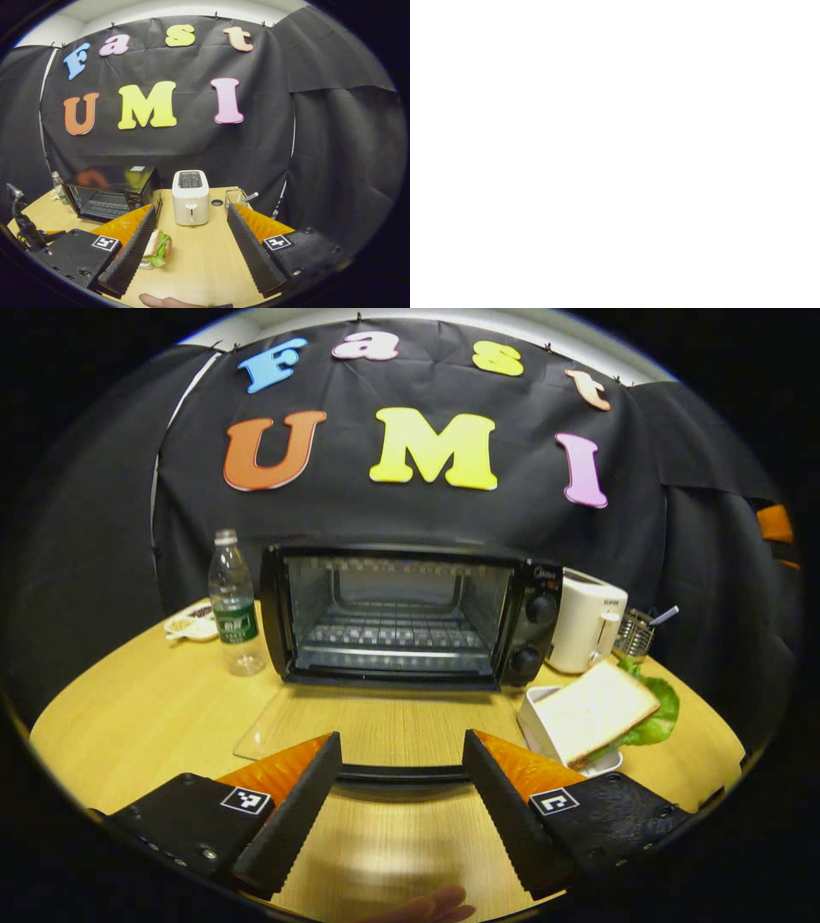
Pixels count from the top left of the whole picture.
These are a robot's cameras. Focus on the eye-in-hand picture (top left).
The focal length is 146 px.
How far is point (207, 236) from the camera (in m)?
0.411
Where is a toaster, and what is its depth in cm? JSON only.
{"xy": [190, 197], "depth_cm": 43.9}
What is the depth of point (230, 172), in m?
0.820
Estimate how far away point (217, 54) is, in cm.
68.0
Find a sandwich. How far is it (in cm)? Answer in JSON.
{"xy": [157, 248], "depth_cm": 23.9}
